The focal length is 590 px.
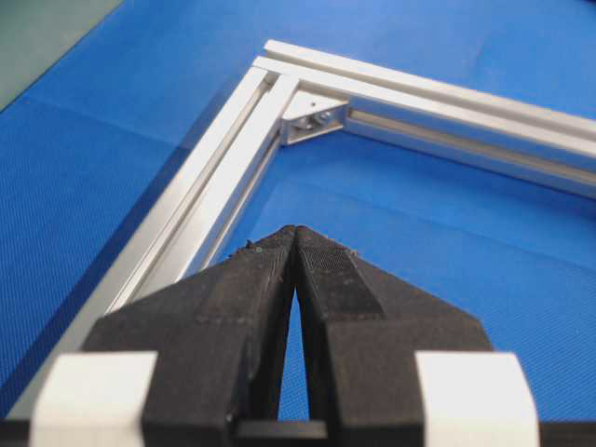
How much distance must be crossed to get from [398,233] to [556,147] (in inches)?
3.84

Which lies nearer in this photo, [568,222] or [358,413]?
[358,413]

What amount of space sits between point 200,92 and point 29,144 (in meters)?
0.106

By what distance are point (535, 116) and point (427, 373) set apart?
293 millimetres

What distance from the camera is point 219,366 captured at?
0.068 metres

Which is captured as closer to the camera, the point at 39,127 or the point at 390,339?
the point at 390,339

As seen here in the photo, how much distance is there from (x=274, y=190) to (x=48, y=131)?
13.7cm

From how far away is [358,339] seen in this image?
72mm

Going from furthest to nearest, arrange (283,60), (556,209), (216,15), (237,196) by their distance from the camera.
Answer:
(216,15), (283,60), (556,209), (237,196)

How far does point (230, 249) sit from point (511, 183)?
164 mm

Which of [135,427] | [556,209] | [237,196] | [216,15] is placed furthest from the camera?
[216,15]

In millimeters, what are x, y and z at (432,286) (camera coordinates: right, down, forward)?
(70, 32, 284)

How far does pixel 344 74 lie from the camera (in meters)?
0.348

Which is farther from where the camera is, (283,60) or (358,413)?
(283,60)

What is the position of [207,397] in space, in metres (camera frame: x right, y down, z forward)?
(-0.009, 0.019, 0.064)

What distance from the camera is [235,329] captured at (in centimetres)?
7.5

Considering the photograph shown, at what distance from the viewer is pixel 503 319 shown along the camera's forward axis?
273 mm

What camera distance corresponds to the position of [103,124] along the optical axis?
348 mm

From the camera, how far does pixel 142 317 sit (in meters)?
0.079

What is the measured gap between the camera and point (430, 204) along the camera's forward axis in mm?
319

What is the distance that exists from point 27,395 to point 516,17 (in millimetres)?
427

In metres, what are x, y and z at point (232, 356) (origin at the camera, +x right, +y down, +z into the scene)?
(-0.006, 0.016, 0.070)

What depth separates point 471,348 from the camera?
0.232ft
